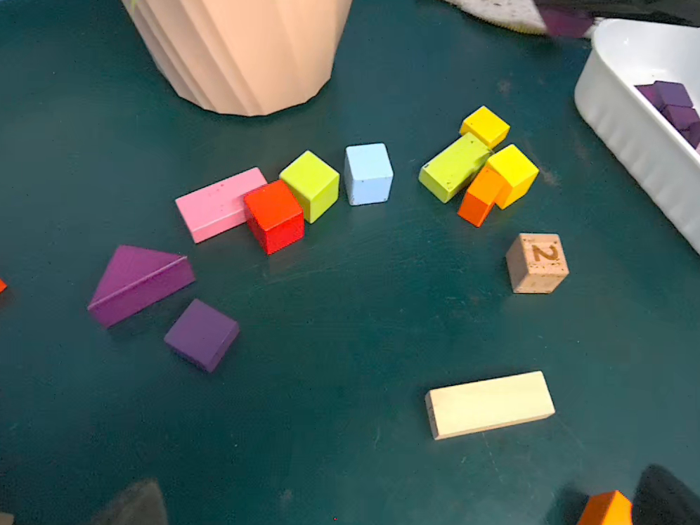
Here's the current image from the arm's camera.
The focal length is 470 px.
<question>To tow the purple wedge toward the nearer side edge of the picture, do you pull it left?</question>
<answer>yes</answer>
<question>Splitting the photo down the middle, which half would be safe to throw away if the purple wedge is needed, right or left?</question>
<answer>right</answer>
